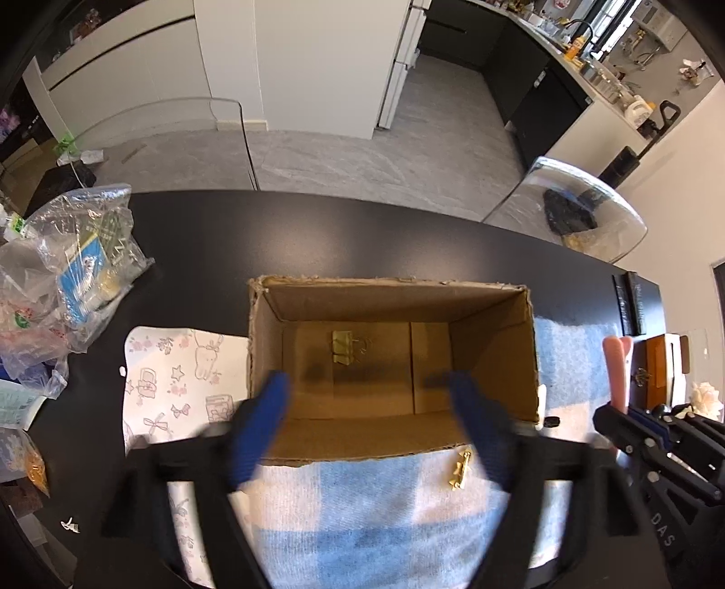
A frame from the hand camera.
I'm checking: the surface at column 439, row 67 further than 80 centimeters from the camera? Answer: yes
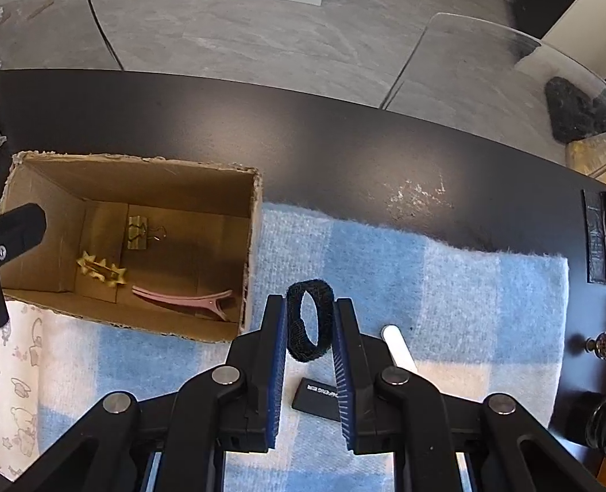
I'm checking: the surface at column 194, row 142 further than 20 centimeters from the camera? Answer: yes
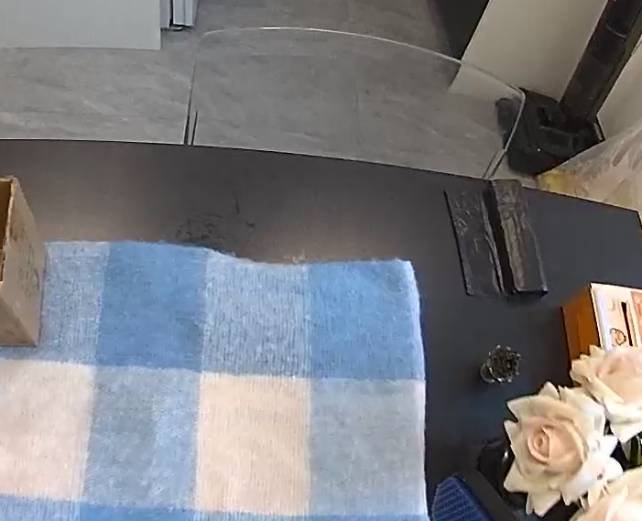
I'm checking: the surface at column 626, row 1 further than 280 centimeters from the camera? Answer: no
